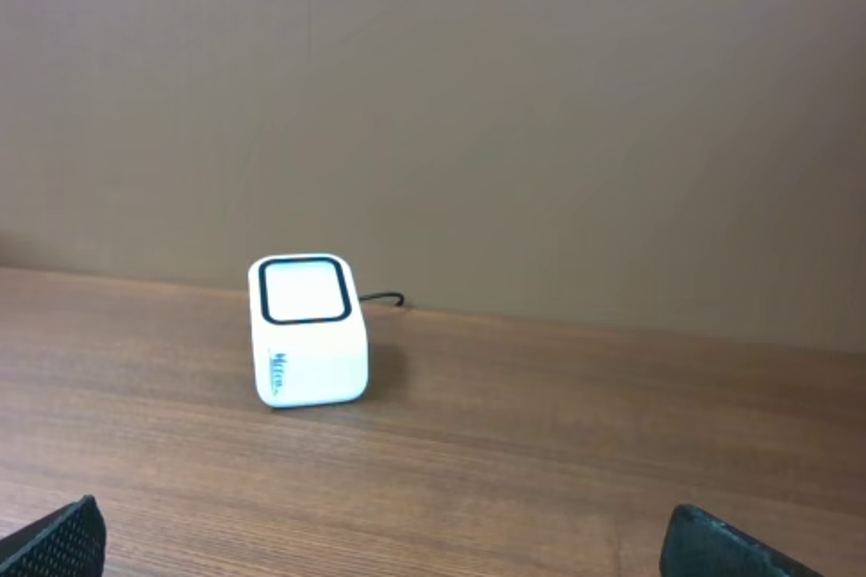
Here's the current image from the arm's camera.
How much farther forward along the gripper's axis is the white barcode scanner located at [308, 324] than the fingertips (meters)?
=> 0.349
Looking at this frame, should the TCP go left to align with the white barcode scanner located at [308, 324]?
=> yep
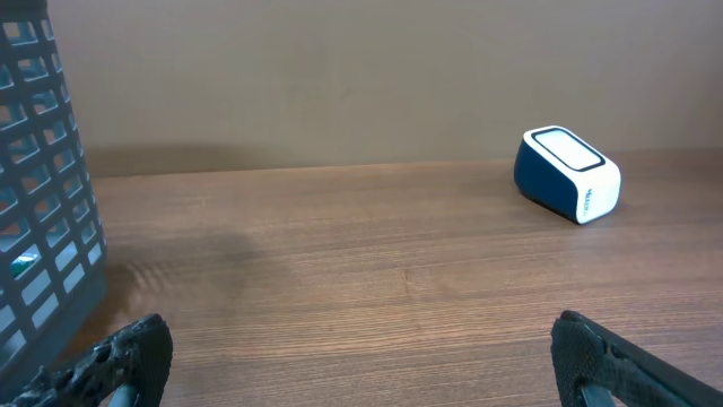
How much farther forward along the gripper's axis is the white barcode scanner located at [566, 174] than the fingertips (meters)?
=> 0.350
Looking at this frame, should the TCP go left to align with the white barcode scanner located at [566, 174]?
=> nope
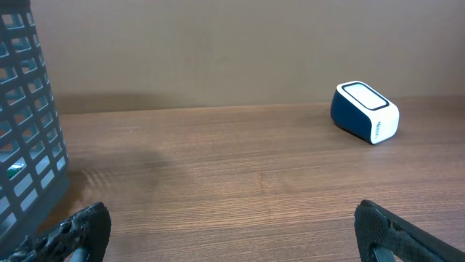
How much farther forward along the gripper's axis is the white barcode scanner located at [364, 112] than the fingertips (meters)?
=> 0.350
Looking at this frame, should the TCP go left to align with the white barcode scanner located at [364, 112]?
=> nope
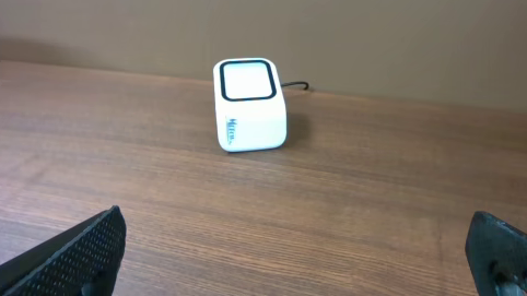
How much farther forward along the gripper's axis is the white barcode scanner located at [249, 101] than the fingertips (meters)?
=> 0.349
Looking at this frame, should the TCP go left to align with the white barcode scanner located at [249, 101]?
=> yep
